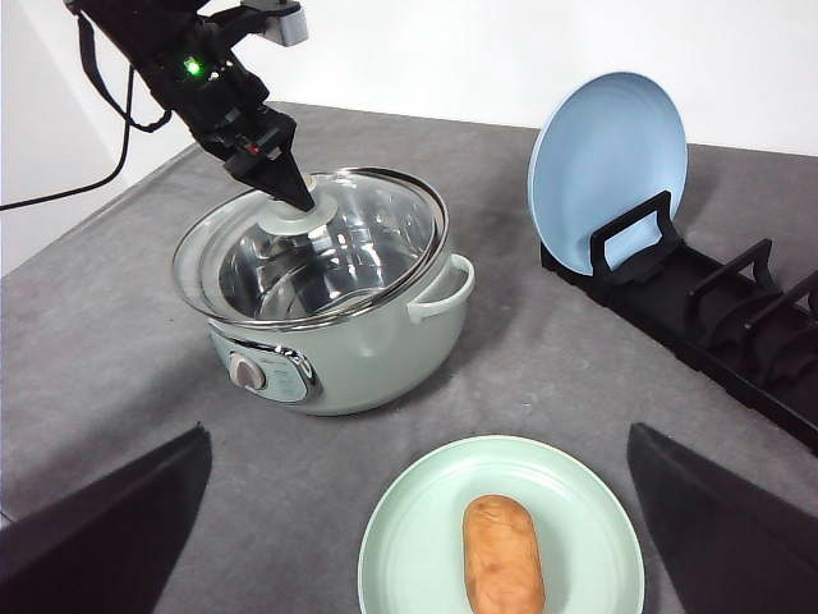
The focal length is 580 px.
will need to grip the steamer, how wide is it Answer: approx. 0.232 meters
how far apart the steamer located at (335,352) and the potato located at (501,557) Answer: approx. 0.198 meters
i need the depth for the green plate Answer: approx. 0.452 meters
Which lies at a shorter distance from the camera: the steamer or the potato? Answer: the potato
